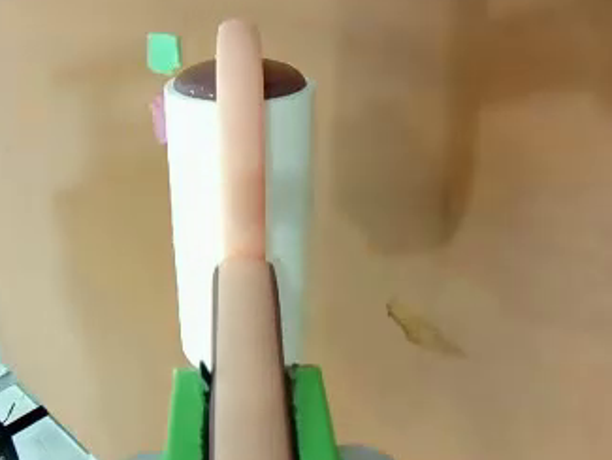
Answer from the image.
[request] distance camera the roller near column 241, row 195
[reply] 167 mm
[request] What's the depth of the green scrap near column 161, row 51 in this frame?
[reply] 334 mm
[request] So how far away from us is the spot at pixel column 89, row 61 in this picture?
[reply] 386 mm
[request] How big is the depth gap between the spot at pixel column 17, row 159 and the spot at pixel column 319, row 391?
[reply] 371 mm
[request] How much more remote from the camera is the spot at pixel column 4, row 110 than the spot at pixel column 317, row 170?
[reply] 205 mm
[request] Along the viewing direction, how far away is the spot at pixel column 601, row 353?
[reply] 228 mm
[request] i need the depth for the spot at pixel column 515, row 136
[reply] 223 mm
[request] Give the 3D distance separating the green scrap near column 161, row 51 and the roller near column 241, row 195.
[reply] 194 mm
